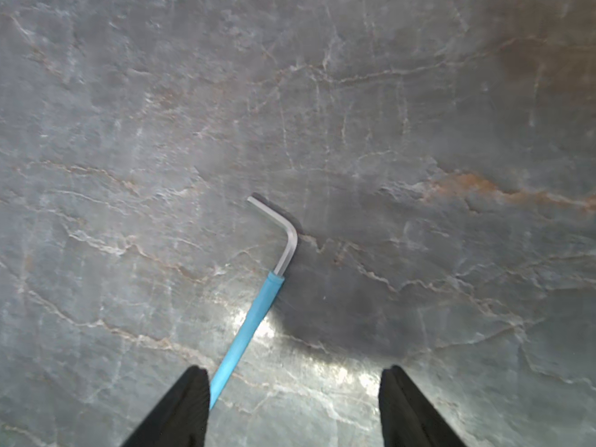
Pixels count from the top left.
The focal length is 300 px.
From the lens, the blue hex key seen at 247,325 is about 5.2 in away.
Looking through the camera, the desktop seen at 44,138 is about 5.7 in away.
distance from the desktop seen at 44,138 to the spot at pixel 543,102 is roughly 8.7 in
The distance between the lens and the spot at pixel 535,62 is 4.5 in.
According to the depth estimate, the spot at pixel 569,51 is 4.4 in from the camera.
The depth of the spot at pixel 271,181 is 5.1 in.
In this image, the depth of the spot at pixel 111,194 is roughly 5.6 in.
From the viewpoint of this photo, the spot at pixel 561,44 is 4.4 in away.
